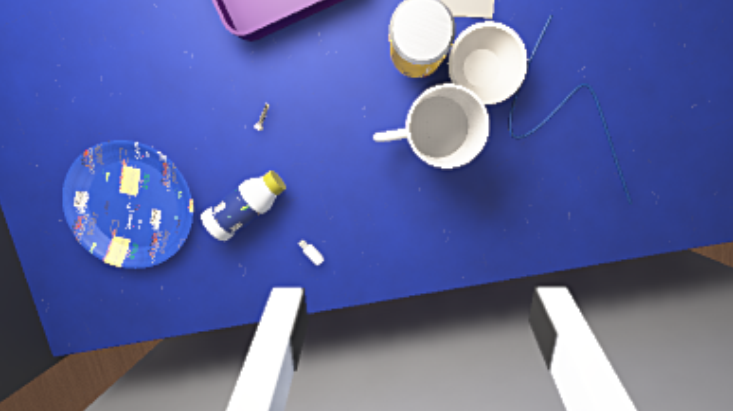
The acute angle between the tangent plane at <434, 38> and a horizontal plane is 0°.
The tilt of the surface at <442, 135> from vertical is 90°.
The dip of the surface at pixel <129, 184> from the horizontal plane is 0°.
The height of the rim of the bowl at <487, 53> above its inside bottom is 36 mm.
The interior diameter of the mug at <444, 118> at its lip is 82 mm.
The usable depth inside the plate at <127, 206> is 11 mm.
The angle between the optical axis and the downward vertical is 10°.
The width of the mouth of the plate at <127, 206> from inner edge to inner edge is 163 mm.
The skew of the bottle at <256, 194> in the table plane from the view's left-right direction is 36°.
